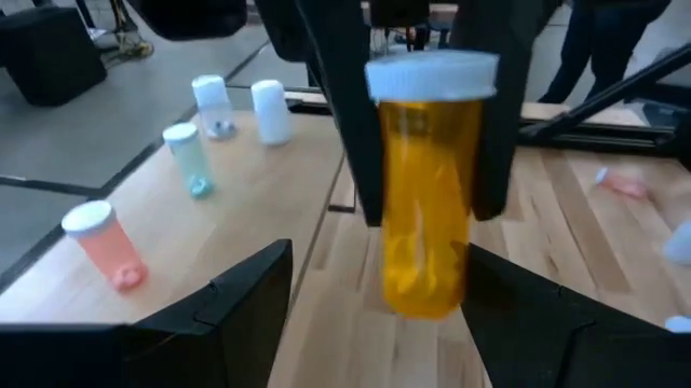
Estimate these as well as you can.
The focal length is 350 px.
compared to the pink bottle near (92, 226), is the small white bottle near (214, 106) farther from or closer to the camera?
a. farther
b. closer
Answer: a
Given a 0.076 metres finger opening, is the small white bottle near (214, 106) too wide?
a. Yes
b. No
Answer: b
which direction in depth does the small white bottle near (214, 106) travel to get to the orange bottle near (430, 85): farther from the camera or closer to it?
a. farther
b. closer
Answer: b
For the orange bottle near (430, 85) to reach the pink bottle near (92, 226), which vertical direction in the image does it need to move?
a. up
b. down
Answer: b
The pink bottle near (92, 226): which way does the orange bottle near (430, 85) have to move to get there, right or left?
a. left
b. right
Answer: a
